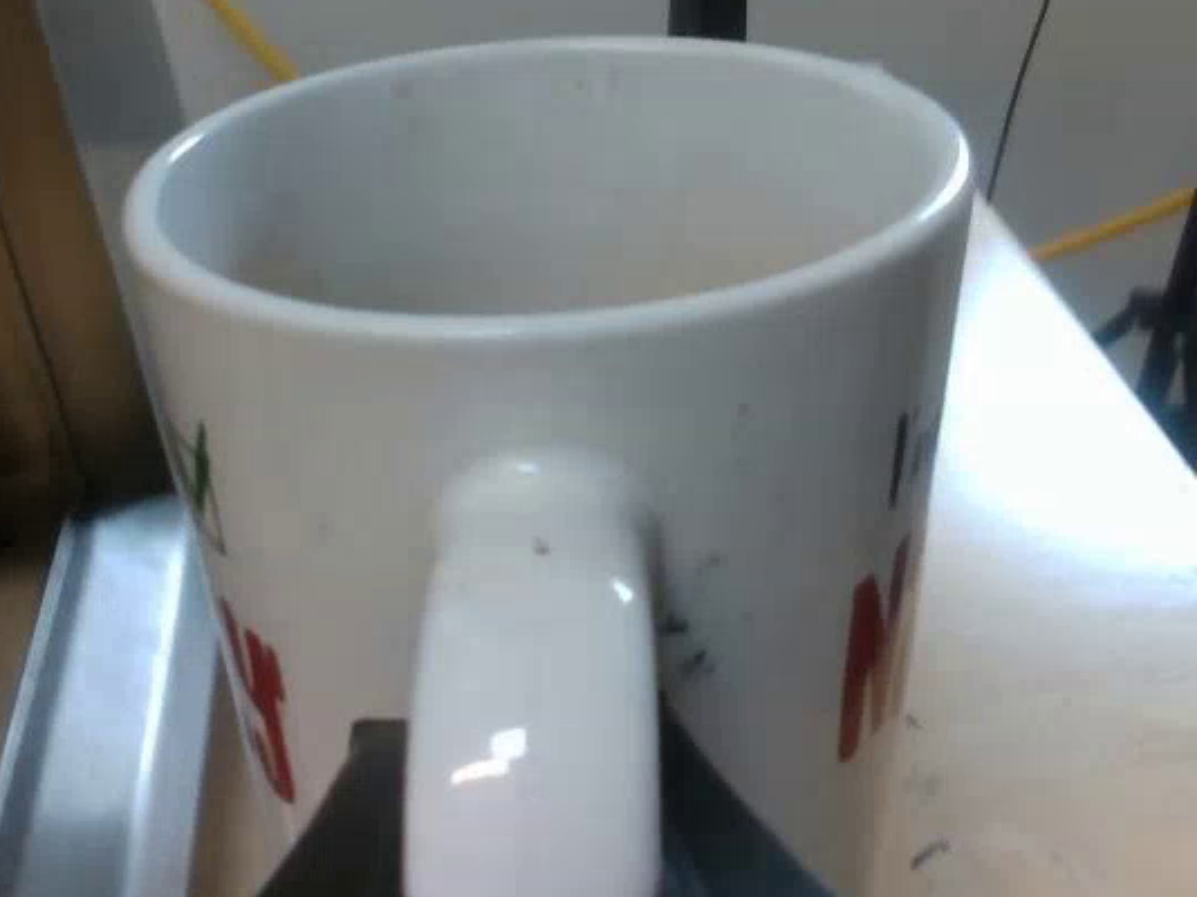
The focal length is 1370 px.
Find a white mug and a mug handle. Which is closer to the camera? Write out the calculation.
White mug: pixel (548, 341), depth ≈ 10.9 cm
Mug handle: pixel (532, 765), depth ≈ 8.7 cm
Depths: 8.7 < 10.9
Closer to the camera: mug handle
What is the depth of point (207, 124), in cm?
15.3
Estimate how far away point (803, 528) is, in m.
0.13
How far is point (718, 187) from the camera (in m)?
0.17
